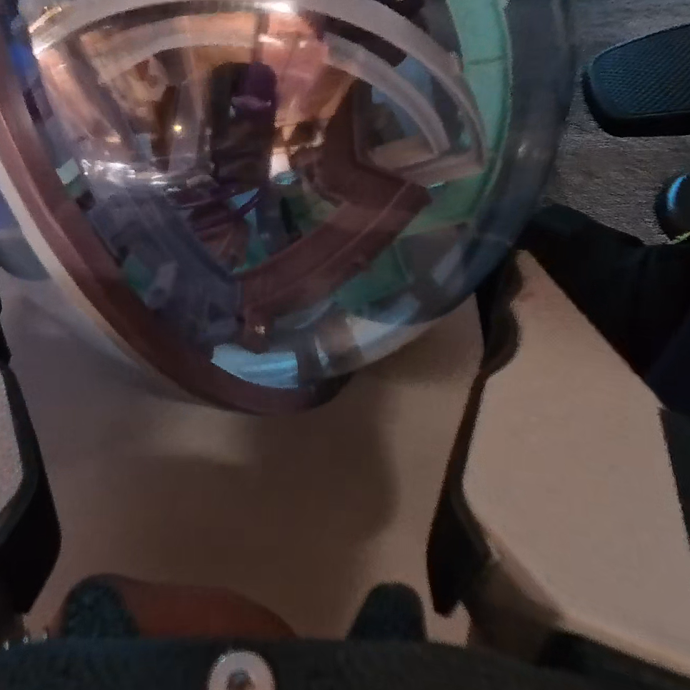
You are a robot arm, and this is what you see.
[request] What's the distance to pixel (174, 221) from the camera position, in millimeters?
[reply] 90 millimeters from the camera.
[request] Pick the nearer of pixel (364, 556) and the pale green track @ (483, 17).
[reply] The pale green track @ (483, 17), it seems.
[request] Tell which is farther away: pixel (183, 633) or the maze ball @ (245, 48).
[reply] Pixel (183, 633) is the more distant one.
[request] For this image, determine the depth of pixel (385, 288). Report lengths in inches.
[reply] 4 inches or so.
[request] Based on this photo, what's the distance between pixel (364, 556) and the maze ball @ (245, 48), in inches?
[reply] My estimate is 6 inches.
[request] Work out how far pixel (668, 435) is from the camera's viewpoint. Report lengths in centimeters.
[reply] 9 centimeters or so.
